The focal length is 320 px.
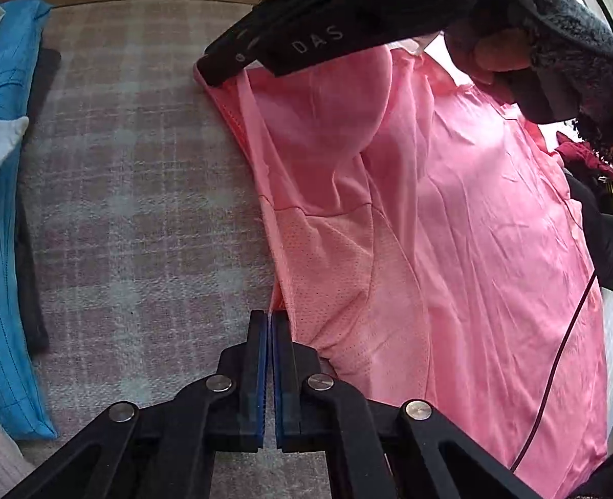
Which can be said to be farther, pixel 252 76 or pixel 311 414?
pixel 252 76

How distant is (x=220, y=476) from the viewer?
0.111 meters

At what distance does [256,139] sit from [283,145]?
0.051 ft

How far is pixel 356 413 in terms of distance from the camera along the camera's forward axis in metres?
0.068

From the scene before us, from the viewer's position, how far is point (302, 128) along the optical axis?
0.544ft

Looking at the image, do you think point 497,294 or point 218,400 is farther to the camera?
point 497,294

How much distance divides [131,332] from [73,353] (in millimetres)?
31

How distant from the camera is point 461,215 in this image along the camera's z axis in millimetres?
219

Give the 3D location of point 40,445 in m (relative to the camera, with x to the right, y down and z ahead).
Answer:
(-0.105, 0.084, 0.074)

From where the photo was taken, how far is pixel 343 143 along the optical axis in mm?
165

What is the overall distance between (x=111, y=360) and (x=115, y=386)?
1.2 centimetres

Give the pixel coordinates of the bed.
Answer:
[152,176]

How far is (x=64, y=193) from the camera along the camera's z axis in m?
0.125

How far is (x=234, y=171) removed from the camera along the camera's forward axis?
16.8 centimetres

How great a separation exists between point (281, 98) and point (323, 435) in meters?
0.165

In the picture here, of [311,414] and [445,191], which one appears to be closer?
[311,414]

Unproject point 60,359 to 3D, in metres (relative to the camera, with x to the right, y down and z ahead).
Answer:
(-0.108, 0.052, 0.102)

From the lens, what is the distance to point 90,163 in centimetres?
13.6
